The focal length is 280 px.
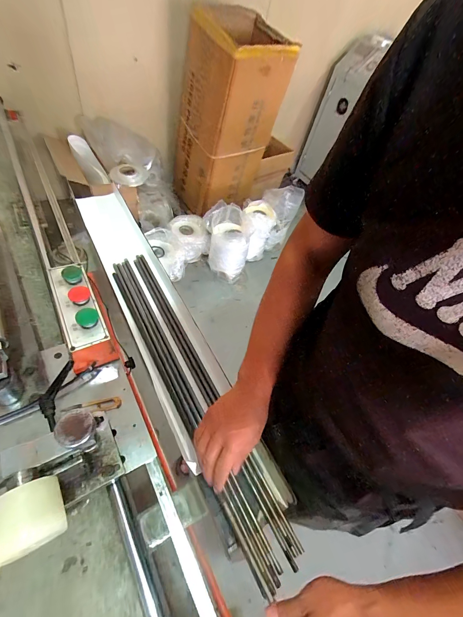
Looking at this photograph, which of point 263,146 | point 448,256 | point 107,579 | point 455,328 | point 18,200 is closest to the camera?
point 448,256

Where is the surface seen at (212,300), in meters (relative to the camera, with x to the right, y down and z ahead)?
(-0.118, -0.048, 1.737)

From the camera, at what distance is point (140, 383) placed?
1.074 meters

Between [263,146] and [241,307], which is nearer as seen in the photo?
[241,307]

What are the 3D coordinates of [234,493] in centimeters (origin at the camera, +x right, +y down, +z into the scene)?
(0.5, 33.2, 50.8)

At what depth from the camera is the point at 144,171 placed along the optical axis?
1834 millimetres

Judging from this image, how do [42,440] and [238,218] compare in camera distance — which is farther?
[238,218]

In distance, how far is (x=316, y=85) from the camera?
218.7 centimetres

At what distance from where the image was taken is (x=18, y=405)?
513 mm

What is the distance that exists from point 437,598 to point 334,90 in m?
2.910

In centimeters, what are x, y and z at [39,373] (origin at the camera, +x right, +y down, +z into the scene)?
(-37.3, 12.6, 55.2)

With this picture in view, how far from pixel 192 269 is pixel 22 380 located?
4.341 feet

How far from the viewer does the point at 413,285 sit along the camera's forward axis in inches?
8.55

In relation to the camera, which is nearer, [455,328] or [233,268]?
[455,328]

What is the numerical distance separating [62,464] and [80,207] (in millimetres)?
725

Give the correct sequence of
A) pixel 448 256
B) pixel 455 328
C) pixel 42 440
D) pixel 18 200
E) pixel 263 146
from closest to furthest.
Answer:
1. pixel 448 256
2. pixel 455 328
3. pixel 42 440
4. pixel 18 200
5. pixel 263 146

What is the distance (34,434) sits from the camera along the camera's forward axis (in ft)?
1.639

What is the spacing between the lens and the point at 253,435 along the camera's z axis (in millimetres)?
423

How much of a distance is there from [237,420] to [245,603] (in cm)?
97.3

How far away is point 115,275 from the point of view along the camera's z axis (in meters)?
0.749

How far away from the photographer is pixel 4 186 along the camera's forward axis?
3.283 feet

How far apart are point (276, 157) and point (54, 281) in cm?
228.1

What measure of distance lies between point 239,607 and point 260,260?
5.745 ft
